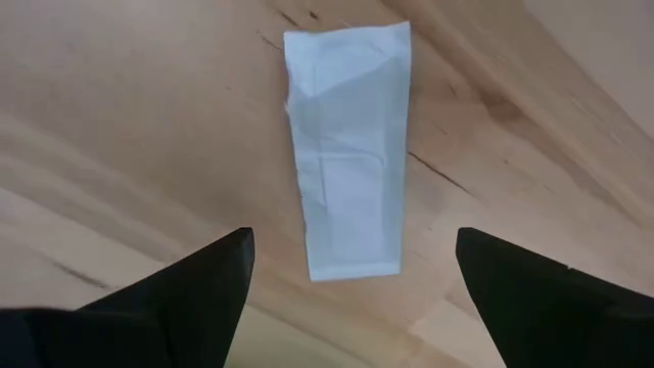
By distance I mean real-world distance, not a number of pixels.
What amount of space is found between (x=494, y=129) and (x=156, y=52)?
0.320 ft

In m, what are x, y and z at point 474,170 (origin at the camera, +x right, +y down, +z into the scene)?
(0.046, -0.005, 0.104)

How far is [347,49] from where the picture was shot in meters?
0.086

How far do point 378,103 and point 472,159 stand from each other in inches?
1.43

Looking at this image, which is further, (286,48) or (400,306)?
(400,306)

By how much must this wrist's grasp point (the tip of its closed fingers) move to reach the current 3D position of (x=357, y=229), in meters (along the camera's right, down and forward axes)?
(-0.001, -0.005, 0.002)

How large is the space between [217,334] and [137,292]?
0.079 feet

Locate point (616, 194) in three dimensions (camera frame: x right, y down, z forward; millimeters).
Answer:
(96, 3, 109)

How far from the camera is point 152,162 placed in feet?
0.333

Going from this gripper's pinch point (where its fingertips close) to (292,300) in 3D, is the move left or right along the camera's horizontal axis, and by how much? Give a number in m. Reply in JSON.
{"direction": "left", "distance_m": 0.024}

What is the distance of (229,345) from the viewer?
0.087 metres

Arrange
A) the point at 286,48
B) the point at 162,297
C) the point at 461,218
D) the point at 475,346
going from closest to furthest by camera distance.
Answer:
the point at 162,297
the point at 286,48
the point at 461,218
the point at 475,346

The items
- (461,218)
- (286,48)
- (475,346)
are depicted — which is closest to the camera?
(286,48)

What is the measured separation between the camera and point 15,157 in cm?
9.9

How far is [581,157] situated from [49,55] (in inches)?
6.17

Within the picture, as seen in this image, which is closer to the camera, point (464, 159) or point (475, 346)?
point (464, 159)

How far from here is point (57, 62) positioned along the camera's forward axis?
8.8 centimetres

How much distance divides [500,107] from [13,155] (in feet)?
0.478

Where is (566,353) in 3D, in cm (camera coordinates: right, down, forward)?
(4.7, 3.3, 6.5)

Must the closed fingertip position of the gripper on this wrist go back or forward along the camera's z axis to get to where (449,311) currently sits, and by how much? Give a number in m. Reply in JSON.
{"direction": "forward", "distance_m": 0.022}

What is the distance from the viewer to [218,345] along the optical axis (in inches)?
3.15

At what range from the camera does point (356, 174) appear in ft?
0.334

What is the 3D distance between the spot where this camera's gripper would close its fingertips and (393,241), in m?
0.013

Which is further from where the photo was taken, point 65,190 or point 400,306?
point 400,306

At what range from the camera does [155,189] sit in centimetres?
10.6

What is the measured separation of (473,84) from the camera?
9.3 cm

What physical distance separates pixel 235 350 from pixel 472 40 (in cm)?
14.3
